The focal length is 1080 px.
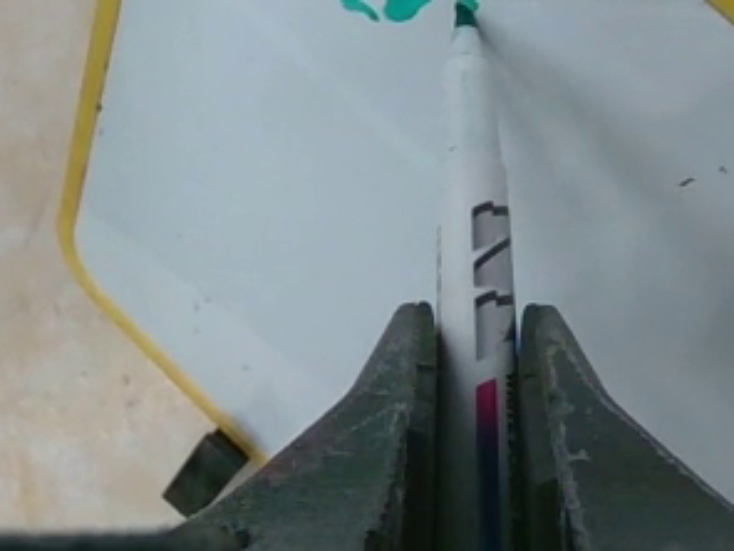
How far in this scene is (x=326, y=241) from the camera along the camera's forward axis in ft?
0.763

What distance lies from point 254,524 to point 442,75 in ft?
0.400

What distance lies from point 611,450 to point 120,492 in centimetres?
27.4

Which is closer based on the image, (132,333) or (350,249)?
(350,249)

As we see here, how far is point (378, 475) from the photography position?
0.087 m

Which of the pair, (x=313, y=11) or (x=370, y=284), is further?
(x=370, y=284)

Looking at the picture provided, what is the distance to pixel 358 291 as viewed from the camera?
0.772 feet

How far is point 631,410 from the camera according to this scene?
7.89 inches

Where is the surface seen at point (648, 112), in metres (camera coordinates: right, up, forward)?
(0.043, 0.025, 0.159)

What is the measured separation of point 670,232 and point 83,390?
22.7 cm

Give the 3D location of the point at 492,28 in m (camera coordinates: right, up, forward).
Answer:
(0.020, 0.040, 0.170)

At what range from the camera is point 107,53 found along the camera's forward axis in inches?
9.74

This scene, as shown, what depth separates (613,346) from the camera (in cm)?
19.4

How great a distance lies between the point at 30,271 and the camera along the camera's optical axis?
352 mm

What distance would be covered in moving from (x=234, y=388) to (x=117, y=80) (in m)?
0.090

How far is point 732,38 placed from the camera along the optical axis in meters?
0.141

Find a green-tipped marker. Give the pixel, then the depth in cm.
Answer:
[477,162], 14.6 cm

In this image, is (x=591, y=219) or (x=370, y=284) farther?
(x=370, y=284)
